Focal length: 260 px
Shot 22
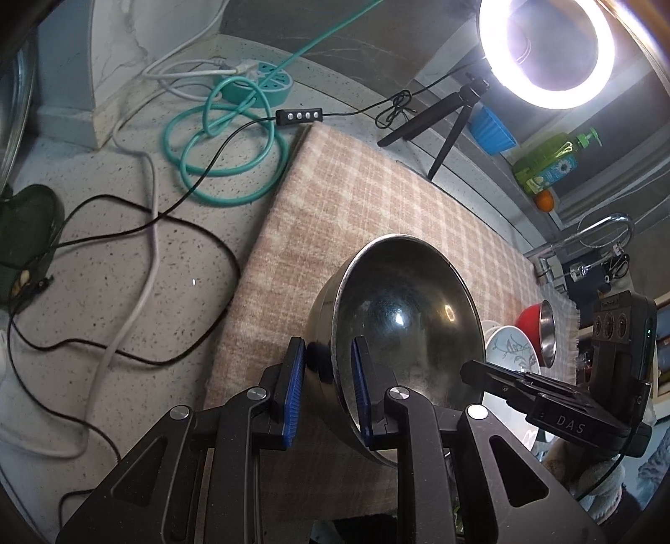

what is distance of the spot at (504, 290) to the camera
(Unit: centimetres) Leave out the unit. 34.4
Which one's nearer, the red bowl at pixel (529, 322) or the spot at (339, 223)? spot at (339, 223)
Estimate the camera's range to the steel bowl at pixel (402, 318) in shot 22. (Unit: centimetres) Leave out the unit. 17.8
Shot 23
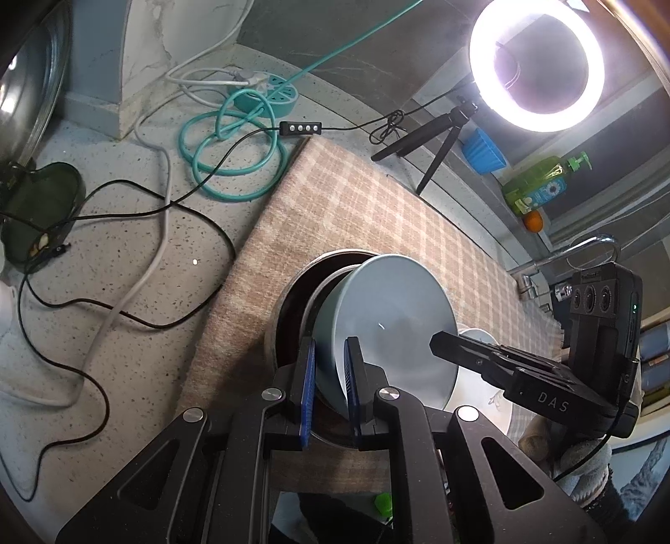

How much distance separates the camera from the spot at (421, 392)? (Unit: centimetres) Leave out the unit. 14.8
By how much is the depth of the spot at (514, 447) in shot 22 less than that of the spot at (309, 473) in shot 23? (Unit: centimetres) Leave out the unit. 12.9
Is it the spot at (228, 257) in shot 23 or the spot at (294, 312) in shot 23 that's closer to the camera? spot at (294, 312) in shot 23
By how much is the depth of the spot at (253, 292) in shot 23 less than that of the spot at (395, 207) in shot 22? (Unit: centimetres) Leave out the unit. 7.1
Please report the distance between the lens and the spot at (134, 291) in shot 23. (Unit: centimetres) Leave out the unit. 15.8
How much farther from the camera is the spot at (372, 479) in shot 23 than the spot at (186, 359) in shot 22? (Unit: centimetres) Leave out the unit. 3.3
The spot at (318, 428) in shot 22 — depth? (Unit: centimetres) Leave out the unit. 16.5
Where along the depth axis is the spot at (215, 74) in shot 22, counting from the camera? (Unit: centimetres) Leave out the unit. 18.6
